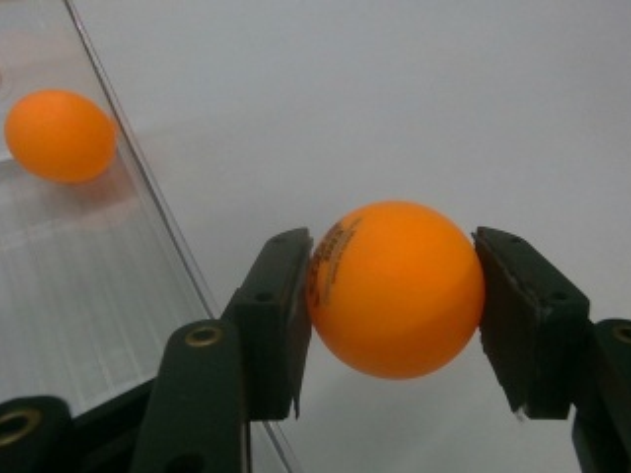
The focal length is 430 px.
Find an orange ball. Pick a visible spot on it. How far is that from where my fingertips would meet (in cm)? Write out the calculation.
Where the fingertips would meet: at (387, 265), depth ≈ 11.4 cm
Orange ball: at (397, 290), depth ≈ 7.1 cm
Forward = object depth - fingertip depth = 7.1 - 11.4 = -4.3 cm
Right of the fingertips ≈ -0.2 cm
Down from the fingertips ≈ 0.1 cm
Straight-line distance = √(forward² + right² + down²) = √((-4.3)² + (-0.2)² + 0.1²) = 4.3 cm
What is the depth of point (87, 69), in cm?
23.9
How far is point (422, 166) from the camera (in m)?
0.253
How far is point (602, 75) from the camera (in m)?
0.334
